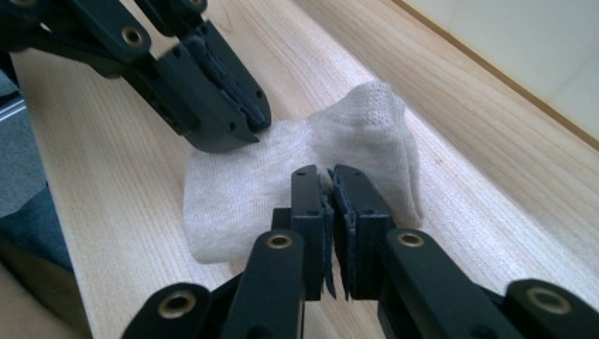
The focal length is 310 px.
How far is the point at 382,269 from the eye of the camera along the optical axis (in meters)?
0.064

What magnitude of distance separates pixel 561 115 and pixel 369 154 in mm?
106

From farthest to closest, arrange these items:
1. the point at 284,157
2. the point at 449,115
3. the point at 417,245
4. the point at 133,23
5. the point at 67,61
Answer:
the point at 67,61, the point at 449,115, the point at 284,157, the point at 133,23, the point at 417,245

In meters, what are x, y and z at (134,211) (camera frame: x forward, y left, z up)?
(0.143, 0.077, -0.020)

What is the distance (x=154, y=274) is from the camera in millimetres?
129

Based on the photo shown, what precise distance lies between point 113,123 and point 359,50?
140 mm

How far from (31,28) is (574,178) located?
0.189 meters

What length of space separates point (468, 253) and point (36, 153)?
122.6cm

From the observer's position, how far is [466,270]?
11.6cm

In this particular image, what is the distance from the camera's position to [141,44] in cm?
8.1

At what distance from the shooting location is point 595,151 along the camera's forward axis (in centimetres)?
12.9

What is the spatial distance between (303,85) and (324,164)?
0.259ft

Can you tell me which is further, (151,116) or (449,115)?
(151,116)

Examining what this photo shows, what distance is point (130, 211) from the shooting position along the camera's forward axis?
0.469ft

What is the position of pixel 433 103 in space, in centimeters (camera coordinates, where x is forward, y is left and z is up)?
(14.8, -6.5, 3.2)

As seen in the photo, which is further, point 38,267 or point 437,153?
point 38,267

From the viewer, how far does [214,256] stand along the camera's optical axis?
100mm

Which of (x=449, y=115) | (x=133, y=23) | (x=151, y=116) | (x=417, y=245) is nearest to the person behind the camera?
(x=417, y=245)

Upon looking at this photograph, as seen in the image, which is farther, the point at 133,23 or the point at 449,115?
the point at 449,115

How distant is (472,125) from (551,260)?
63 millimetres

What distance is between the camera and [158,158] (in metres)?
0.153

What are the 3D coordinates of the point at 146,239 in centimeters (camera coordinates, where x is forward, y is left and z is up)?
(13.6, 6.8, -3.1)

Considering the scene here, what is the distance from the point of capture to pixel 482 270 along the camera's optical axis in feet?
0.379
